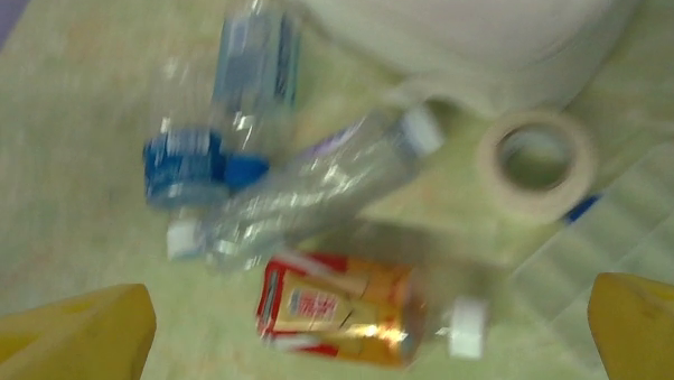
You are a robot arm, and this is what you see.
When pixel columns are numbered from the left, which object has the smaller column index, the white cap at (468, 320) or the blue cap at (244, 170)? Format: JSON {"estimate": "the blue cap"}
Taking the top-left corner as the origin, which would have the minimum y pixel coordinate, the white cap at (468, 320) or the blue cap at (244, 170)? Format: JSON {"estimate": "the blue cap"}
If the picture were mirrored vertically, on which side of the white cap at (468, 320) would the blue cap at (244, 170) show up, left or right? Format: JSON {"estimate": "left"}
